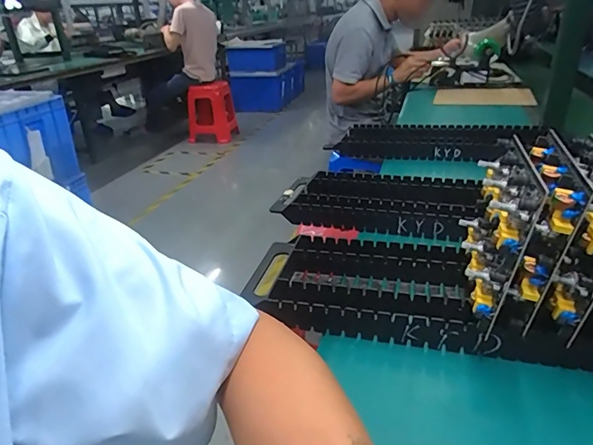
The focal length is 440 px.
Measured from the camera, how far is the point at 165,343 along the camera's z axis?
0.926 feet

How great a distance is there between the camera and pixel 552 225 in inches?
13.09

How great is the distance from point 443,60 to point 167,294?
4.420 ft

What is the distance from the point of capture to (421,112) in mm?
1321

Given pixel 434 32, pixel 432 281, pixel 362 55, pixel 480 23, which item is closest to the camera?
pixel 432 281

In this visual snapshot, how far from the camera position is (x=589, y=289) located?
0.336 metres

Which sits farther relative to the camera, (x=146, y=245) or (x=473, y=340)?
(x=473, y=340)

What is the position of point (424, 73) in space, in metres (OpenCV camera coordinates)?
(0.461, -0.538, 1.591)

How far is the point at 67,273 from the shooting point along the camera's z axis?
0.248 m

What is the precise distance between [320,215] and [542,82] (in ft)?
3.490

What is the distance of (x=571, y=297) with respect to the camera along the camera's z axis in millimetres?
357

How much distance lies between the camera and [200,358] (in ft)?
0.956

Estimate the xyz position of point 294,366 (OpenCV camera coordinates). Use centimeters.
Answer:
(-0.1, 10.0, 30.3)

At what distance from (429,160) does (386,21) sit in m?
1.016

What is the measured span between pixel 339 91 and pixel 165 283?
1.521m

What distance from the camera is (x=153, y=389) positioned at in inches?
10.57

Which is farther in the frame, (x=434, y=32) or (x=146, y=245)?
(x=434, y=32)

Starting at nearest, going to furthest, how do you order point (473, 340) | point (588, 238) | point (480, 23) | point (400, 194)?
point (588, 238) → point (473, 340) → point (400, 194) → point (480, 23)

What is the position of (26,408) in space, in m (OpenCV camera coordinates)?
(-0.149, 0.103, 0.237)

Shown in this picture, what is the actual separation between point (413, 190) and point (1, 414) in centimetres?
56.0

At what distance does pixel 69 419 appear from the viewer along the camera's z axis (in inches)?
9.49

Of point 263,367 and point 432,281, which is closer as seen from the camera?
point 263,367

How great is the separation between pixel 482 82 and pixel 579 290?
119.2 centimetres
